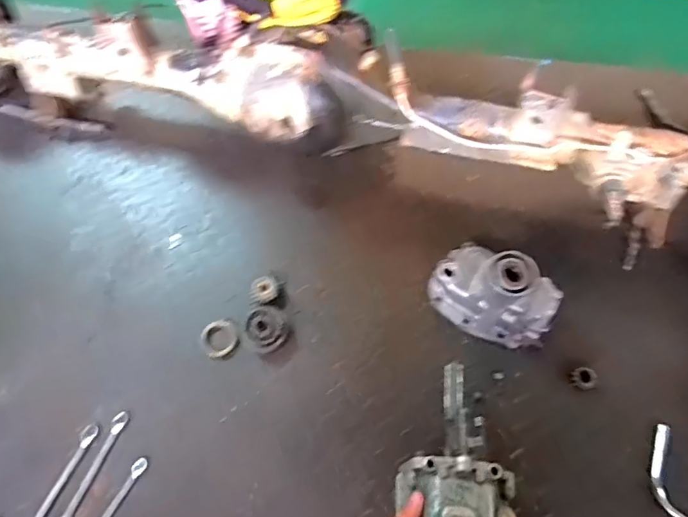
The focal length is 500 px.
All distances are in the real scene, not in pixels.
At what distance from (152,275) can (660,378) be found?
804mm

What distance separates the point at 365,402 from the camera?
742 mm

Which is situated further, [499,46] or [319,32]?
[499,46]

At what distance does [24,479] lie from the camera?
706 millimetres

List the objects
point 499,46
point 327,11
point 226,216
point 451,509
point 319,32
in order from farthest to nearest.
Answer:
point 499,46, point 226,216, point 319,32, point 327,11, point 451,509

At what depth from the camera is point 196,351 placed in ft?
2.614

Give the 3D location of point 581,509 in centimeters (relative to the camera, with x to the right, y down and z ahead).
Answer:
(35.3, 37.1, 73.5)

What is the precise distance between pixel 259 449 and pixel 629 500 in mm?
539

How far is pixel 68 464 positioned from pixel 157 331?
8.54 inches

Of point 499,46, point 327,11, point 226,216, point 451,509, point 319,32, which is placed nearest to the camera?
point 451,509

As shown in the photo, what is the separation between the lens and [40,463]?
716mm

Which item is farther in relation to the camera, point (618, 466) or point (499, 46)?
point (499, 46)

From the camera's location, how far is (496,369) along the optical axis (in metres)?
0.758

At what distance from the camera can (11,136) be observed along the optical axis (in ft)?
3.055

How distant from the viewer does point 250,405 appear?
0.763 metres

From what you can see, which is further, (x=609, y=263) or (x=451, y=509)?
(x=609, y=263)

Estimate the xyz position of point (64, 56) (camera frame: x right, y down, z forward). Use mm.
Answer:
(-465, -337, 837)

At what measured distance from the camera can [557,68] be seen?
37.86 inches

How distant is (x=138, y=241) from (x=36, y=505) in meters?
0.412

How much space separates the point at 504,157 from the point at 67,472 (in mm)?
783

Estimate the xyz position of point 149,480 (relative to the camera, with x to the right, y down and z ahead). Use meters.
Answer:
(-0.276, 0.315, 0.720)

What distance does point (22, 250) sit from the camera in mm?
880

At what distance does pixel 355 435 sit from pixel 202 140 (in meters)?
0.605
